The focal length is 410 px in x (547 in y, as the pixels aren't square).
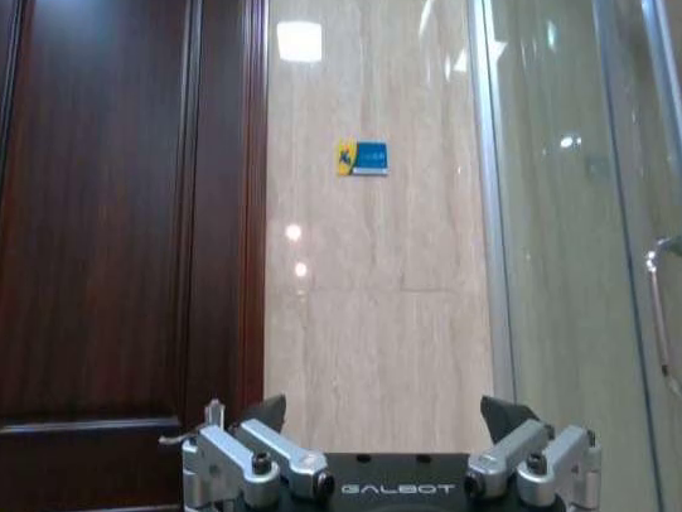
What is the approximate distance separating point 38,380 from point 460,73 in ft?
3.581

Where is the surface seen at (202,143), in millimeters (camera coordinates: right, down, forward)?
(-336, -206, 1036)

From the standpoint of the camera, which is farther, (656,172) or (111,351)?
(111,351)

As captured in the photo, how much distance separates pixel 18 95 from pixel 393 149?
88.7cm

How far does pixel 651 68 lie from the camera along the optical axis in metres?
0.532

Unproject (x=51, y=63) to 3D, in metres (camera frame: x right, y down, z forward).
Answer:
(-0.694, -0.345, 1.043)

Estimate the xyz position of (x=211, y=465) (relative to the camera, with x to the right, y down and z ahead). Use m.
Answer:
(-0.046, 0.057, 0.150)

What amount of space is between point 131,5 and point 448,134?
836 mm

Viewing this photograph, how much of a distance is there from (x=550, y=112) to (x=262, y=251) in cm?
63.3

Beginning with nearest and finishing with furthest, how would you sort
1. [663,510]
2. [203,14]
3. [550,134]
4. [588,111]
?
[663,510] < [588,111] < [550,134] < [203,14]

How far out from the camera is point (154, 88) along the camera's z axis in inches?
41.49

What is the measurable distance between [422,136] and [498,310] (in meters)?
0.351

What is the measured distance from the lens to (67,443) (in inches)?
35.08

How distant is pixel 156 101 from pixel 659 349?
1.080 meters

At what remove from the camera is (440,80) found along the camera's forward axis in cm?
101.5

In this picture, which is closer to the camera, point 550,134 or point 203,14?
point 550,134

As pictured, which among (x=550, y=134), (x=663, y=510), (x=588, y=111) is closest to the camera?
(x=663, y=510)

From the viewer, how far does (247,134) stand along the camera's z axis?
0.938 meters

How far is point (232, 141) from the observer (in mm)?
1041

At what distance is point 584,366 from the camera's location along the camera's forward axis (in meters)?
0.687

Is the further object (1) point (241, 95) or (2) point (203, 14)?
(2) point (203, 14)

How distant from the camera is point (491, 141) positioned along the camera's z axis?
95.8 centimetres

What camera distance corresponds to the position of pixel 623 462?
54.9 cm
